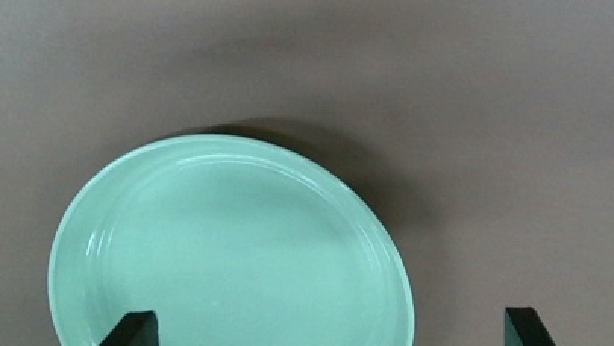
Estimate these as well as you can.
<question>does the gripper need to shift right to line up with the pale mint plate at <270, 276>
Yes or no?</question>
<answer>No</answer>
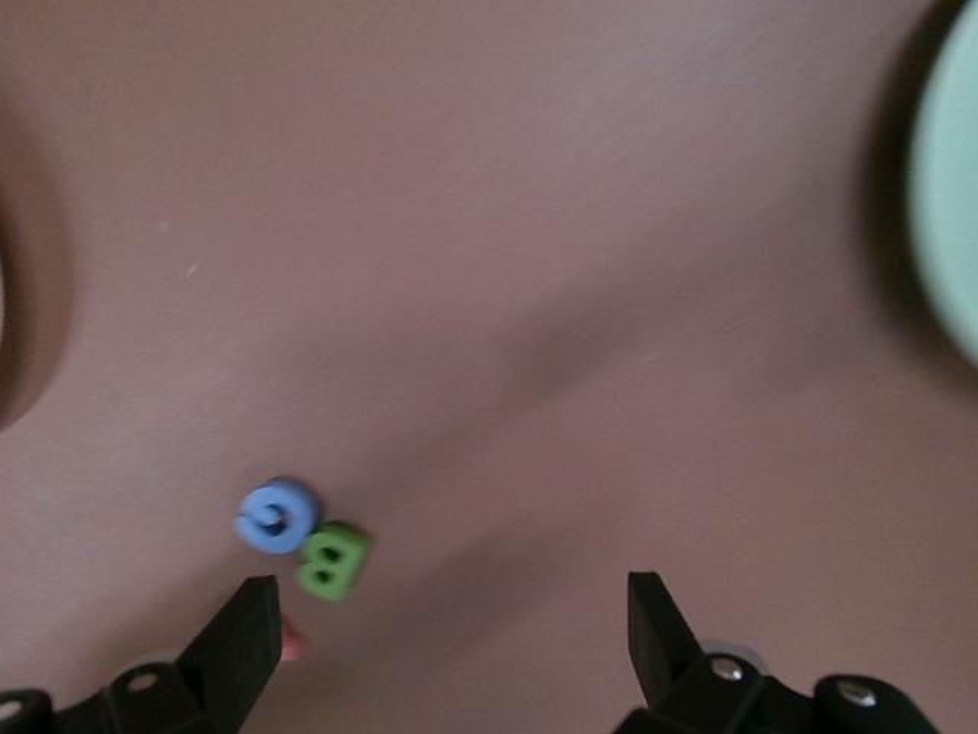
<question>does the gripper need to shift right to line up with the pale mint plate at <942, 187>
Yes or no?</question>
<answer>Yes</answer>
